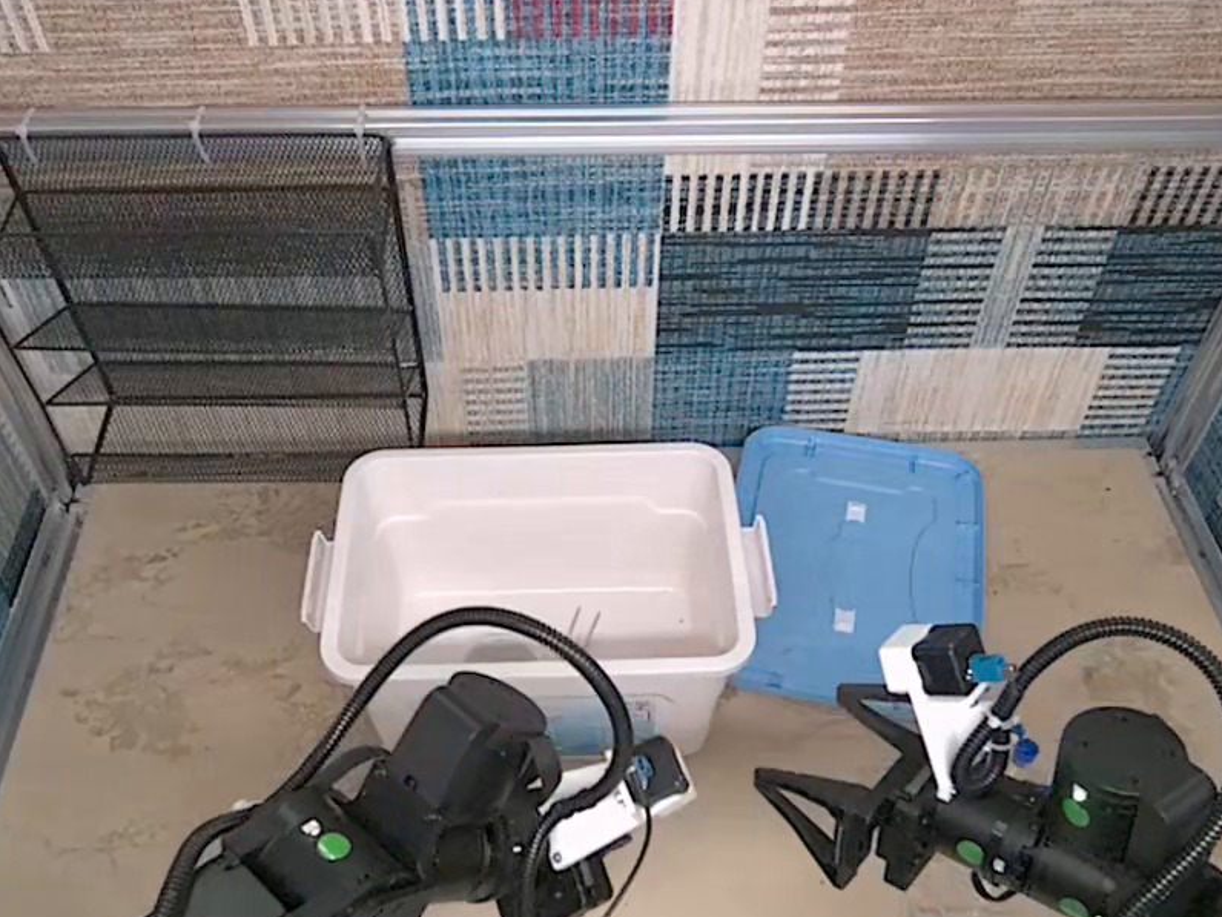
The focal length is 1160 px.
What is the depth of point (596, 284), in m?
1.13
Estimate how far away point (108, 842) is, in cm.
95.3
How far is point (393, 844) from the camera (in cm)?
58.4
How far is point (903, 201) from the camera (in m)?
1.07
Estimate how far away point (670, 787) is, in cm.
63.6
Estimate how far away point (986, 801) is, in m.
0.64
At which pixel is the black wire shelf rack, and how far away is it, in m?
(166, 300), 1.117 m
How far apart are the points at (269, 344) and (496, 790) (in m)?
0.71
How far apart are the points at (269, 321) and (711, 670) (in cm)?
57.7
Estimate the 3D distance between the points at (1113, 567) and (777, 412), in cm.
37.0
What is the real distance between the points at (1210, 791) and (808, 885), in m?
0.43
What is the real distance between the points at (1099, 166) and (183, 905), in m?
0.97
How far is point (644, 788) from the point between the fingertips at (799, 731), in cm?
13.6
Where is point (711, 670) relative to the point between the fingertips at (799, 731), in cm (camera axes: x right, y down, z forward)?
-3.8, -2.6, 14.6
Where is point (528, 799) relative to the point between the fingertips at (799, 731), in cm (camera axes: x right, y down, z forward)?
-16.7, 3.4, -4.2
